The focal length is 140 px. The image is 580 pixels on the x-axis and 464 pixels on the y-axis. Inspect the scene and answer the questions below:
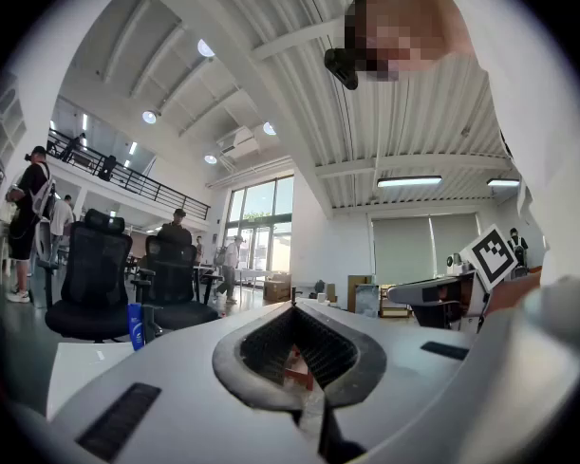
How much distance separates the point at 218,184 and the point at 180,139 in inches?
112.44

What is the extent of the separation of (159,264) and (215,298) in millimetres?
2680

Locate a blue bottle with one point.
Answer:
(135, 327)

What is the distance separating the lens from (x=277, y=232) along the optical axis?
5395 mm

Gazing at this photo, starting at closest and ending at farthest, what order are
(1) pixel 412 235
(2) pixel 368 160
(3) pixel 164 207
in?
(2) pixel 368 160
(1) pixel 412 235
(3) pixel 164 207

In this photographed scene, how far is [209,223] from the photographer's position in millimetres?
6717

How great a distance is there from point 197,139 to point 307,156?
637.8 cm

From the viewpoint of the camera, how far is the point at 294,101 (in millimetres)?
1371

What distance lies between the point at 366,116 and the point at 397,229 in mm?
3353

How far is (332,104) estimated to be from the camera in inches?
54.40

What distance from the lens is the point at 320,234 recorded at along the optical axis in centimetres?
439.4

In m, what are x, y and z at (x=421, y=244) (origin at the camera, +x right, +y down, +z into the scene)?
(3.744, 0.345, 3.203)

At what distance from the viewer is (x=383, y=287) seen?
11.065 feet

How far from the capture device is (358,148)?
6.644ft

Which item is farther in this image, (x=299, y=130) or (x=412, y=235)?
(x=412, y=235)

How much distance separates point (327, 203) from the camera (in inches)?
140.24

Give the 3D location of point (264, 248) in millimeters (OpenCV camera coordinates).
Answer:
(-992, 625, 5473)

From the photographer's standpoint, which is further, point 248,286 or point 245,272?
point 248,286
